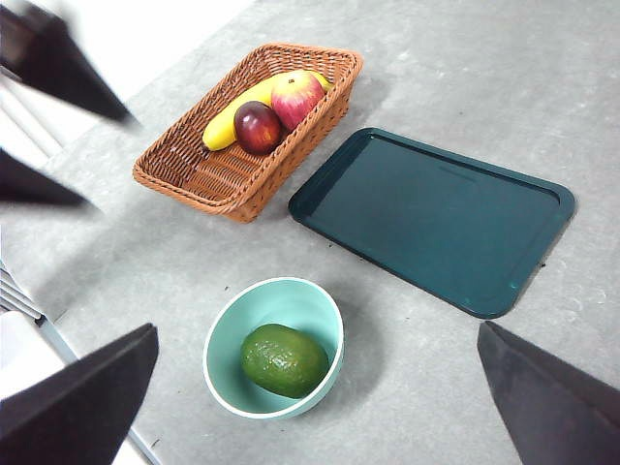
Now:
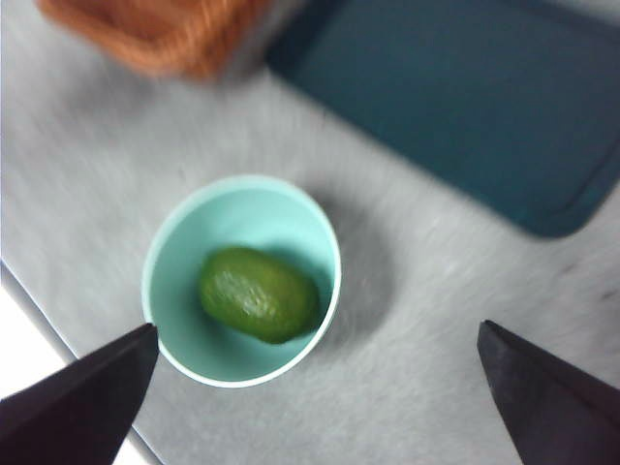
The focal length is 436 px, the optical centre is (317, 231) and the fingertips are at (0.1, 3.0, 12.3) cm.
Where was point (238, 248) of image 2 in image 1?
[272, 324]
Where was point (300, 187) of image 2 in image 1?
[316, 284]
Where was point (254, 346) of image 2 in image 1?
[279, 399]
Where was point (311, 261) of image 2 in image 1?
[322, 337]
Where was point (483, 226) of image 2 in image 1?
[444, 311]
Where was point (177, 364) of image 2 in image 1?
[219, 399]
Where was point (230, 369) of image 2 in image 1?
[262, 408]
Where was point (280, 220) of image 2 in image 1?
[300, 309]
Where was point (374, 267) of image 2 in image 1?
[369, 344]
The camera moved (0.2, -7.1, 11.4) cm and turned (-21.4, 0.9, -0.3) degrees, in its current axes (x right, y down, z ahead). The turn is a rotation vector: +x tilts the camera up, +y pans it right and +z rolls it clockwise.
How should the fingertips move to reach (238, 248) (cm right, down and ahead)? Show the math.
In image 1: (272, 324)
Lens distortion: small
Without the rotation = (272, 324) rotated by (21.4, -0.9, 0.3) degrees = (265, 159)
Shift in y = 159 - 248 = -89 px
Pixels from centre = 159 - 231 = -72 px
Depth = (focal length * move down - pixels from centre * move ahead) / shift = (436 * (-7.1) - (-72) * 11.4) / (-89) = (-3095.6 - (-820.8)) / (-89) = -2274.8 / (-89) = 25.6 cm
Right of the camera = (x - centre x) * depth / focal length = (238 - 317) * 25.6 / 436 = -4.6 cm
Down from the camera = (y - centre y) * depth / focal length = (248 - 231) * 25.6 / 436 = 1.0 cm
From the fingertips = (right, down, depth) - fingertips = (-4.6, 1.0, 25.6) - (0.1, 3.0, 12.3) = (-4.7, -2.0, 13.3) cm
Between the fingers? no
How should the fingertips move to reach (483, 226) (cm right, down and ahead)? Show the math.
In image 1: (444, 311)
Lens distortion: small
Without the rotation = (444, 311) rotated by (21.4, -0.9, 0.3) degrees = (437, 147)
Shift in y = 147 - 226 = -79 px
Pixels from centre = 147 - 231 = -84 px
Depth = (focal length * move down - pixels from centre * move ahead) / shift = (436 * (-7.1) - (-84) * 11.4) / (-79) = (-3095.6 - (-957.6)) / (-79) = -2138 / (-79) = 27.1 cm
Right of the camera = (x - centre x) * depth / focal length = (483 - 317) * 27.1 / 436 = 10.3 cm
Down from the camera = (y - centre y) * depth / focal length = (226 - 231) * 27.1 / 436 = -0.3 cm
From the fingertips = (right, down, depth) - fingertips = (10.3, -0.3, 27.1) - (0.1, 3.0, 12.3) = (10.2, -3.3, 14.8) cm
Between the fingers? no
